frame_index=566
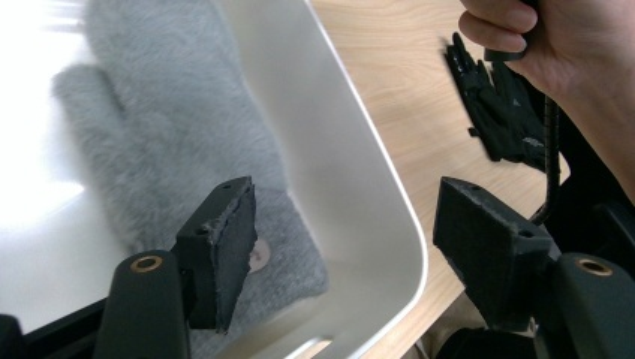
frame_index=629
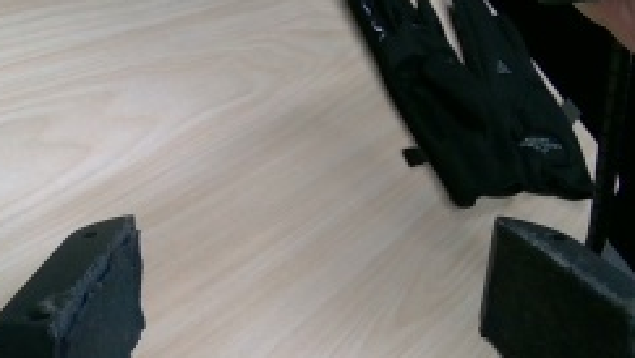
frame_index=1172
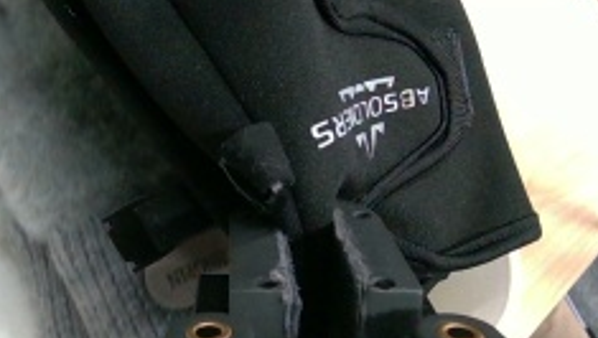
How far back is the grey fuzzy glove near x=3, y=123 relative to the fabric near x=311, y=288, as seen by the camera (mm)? 50
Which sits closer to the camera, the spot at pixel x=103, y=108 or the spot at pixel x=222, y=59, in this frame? spot at pixel x=222, y=59
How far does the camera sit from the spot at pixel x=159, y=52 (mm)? 88
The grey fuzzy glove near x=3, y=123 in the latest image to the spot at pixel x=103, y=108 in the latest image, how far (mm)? 28
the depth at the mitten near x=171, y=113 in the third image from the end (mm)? 165
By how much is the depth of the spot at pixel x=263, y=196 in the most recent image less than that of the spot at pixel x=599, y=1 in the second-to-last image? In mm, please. 156
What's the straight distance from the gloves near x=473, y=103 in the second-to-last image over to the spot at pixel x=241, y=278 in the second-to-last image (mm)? 248
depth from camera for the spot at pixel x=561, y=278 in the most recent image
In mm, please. 381
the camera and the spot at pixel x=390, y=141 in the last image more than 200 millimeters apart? No.
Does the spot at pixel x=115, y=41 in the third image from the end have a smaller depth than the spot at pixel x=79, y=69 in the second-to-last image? Yes.
